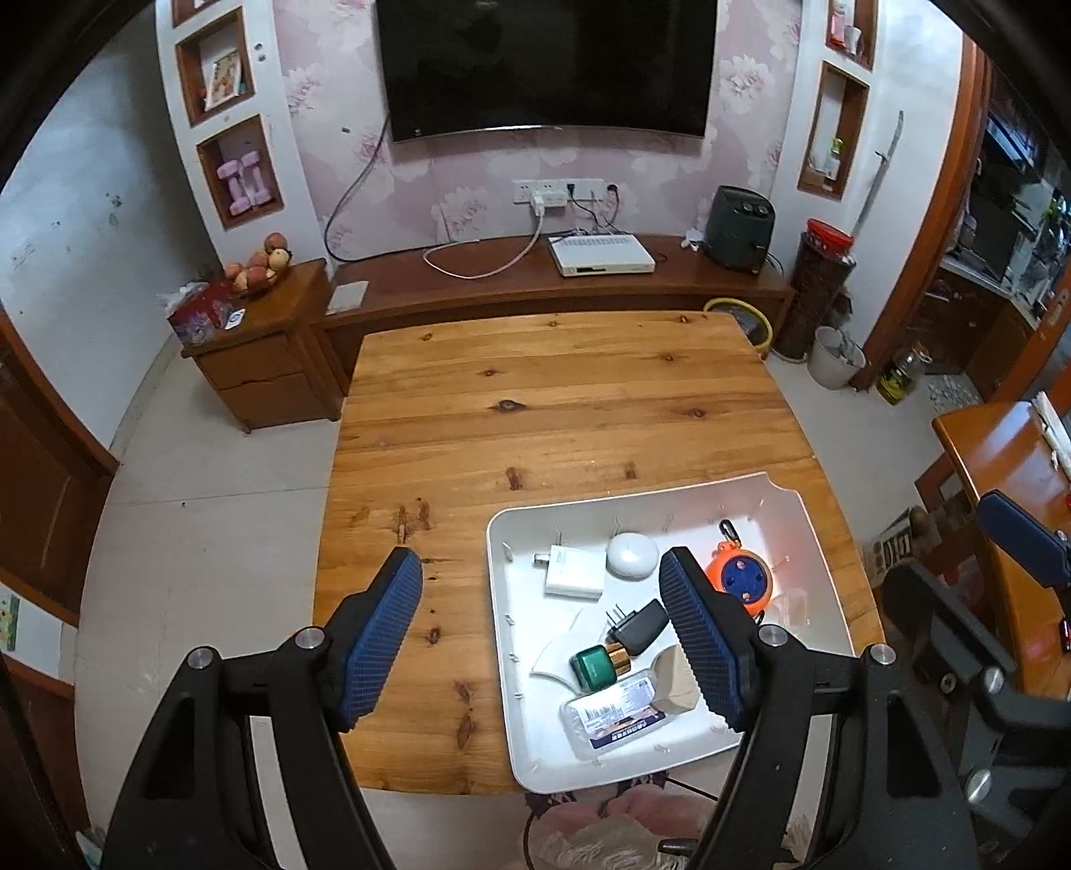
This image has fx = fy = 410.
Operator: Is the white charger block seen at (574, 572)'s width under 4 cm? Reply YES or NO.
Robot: NO
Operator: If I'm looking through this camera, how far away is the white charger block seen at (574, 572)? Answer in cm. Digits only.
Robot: 38.0
